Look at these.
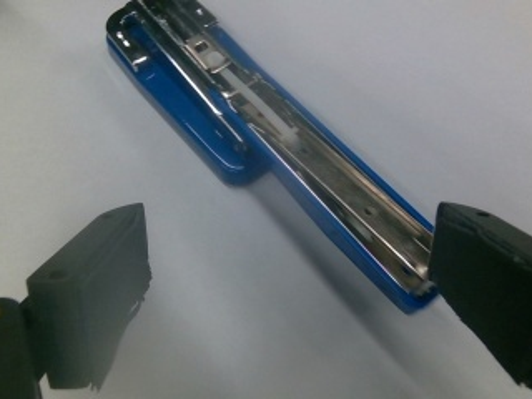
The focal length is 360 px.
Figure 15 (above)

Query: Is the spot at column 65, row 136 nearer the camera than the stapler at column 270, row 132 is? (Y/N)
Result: N
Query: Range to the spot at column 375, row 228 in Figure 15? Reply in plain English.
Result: Around 11.6 cm.
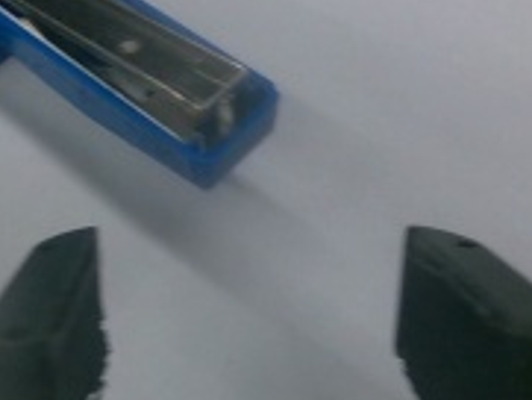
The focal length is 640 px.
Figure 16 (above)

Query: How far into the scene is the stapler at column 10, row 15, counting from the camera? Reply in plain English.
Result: Close to 13.9 cm.
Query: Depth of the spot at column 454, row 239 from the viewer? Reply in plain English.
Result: The camera is 9.4 cm from the spot at column 454, row 239.
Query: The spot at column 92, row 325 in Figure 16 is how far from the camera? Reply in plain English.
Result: The spot at column 92, row 325 in Figure 16 sits about 8.3 cm away.
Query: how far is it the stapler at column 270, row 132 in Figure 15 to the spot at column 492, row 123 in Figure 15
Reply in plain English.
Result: I get 11.0 cm.
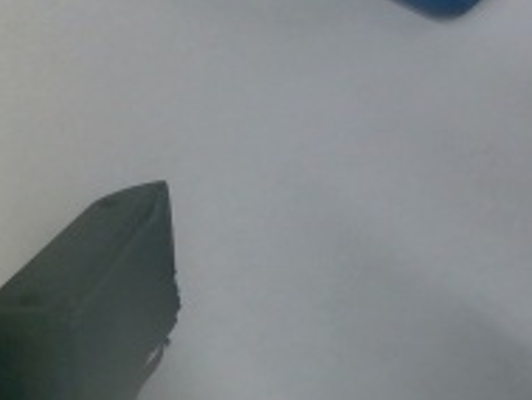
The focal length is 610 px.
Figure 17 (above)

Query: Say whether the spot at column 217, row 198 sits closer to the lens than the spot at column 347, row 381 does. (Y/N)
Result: N
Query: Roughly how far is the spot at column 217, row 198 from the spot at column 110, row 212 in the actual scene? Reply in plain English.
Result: 8.4 cm
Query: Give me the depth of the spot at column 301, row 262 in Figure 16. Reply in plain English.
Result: 14.5 cm.
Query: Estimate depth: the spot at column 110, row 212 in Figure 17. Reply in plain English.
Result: Its depth is about 9.0 cm.
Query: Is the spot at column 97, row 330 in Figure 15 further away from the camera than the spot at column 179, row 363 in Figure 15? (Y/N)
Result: N
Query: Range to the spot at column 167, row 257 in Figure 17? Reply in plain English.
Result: Close to 9.7 cm.
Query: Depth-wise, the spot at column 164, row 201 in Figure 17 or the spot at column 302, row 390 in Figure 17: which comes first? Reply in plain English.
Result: It looks like the spot at column 164, row 201 in Figure 17 is nearer.
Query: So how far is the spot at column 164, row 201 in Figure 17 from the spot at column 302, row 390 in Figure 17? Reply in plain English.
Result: About 6.7 cm apart.
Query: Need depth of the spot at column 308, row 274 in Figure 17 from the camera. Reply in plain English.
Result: About 15.6 cm from the camera.
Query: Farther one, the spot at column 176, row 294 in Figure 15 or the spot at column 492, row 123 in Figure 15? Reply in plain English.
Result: The spot at column 492, row 123 in Figure 15 is further away.
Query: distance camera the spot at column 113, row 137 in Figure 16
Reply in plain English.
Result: About 16.0 cm from the camera.
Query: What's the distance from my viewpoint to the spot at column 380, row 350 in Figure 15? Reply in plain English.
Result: Estimated at 13.0 cm.
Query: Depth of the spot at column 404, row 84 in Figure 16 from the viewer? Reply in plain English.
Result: Looks like 17.3 cm.
